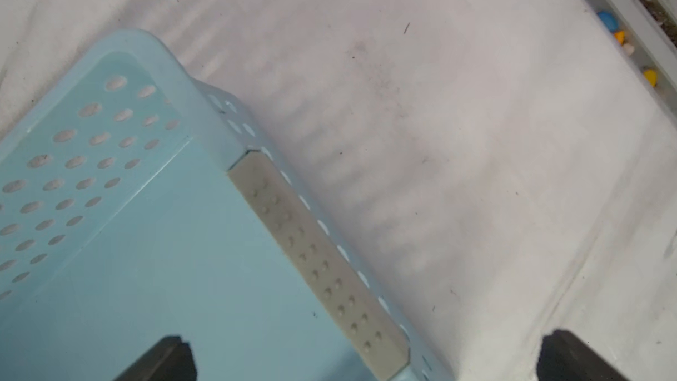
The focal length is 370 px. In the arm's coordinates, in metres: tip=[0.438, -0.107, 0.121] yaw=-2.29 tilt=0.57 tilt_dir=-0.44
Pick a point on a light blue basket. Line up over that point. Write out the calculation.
Light blue basket: at (99, 243)
Going straight down, the gripper lands at: (376, 321)
Gap right in the picture ≈ -0.177 m
Gap up in the picture ≈ 0.003 m
Picture right, in the arm's axes = (cos(yaw), sin(yaw)) = (cos(-2.29), sin(-2.29)) = (-0.659, -0.752)
Picture up, in the arm's axes = (-sin(yaw), cos(yaw)) = (0.752, -0.659)
Move = gap right × picture right + gap up × picture up = -0.177 × (-0.659, -0.752) + 0.003 × (0.752, -0.659) = (0.119, 0.131) m
New position = tip + move = (0.438, -0.107) + (0.119, 0.131) = (0.557, 0.024) m
Length of the move = √(0.119² + 0.131²) = 0.177 m
Lined up already (within 0.02 m)? 0.177 ≥ 0.02, so no
